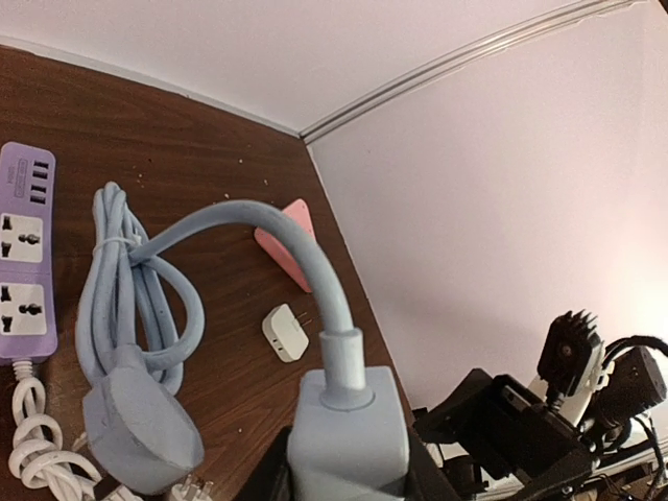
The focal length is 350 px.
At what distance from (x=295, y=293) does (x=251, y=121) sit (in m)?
0.32

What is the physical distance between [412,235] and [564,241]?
327mm

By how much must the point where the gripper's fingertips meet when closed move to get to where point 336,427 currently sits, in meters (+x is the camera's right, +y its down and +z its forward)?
(-0.003, -0.015, -0.018)

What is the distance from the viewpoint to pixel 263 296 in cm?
44.1

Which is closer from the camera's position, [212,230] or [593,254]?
[212,230]

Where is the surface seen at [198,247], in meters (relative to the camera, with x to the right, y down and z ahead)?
(-0.161, -0.015, 0.370)

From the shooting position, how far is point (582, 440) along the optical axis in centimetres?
18.0

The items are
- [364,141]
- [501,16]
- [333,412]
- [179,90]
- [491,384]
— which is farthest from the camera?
[364,141]

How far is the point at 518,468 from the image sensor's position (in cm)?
20.1

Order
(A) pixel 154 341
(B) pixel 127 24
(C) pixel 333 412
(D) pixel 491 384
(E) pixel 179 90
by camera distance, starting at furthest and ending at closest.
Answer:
1. (E) pixel 179 90
2. (B) pixel 127 24
3. (D) pixel 491 384
4. (A) pixel 154 341
5. (C) pixel 333 412

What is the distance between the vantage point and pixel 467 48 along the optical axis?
0.64 metres

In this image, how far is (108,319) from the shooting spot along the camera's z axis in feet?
0.37

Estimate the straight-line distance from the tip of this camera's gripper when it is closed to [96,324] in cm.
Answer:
10.0

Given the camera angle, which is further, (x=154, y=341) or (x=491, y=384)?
(x=491, y=384)

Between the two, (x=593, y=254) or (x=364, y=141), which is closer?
(x=593, y=254)

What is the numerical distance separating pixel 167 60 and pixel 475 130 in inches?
23.42

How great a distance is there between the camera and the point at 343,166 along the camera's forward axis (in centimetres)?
78.9

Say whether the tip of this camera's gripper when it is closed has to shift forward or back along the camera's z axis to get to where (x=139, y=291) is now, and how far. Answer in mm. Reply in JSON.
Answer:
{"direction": "forward", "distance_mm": 46}

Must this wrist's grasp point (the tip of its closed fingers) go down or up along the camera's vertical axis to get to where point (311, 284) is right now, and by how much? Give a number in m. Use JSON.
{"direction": "up", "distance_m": 0.047}

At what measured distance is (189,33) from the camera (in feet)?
1.16

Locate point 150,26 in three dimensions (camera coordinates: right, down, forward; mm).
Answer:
(-228, -277, 309)

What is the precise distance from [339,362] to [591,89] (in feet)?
2.71

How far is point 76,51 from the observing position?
0.881ft

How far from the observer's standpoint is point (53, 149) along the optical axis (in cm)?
23.2

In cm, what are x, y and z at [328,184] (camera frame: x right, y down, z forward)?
(-3.6, -17.9, 80.6)

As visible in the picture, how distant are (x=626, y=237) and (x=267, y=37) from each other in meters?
0.77

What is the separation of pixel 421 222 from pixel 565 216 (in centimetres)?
31.2
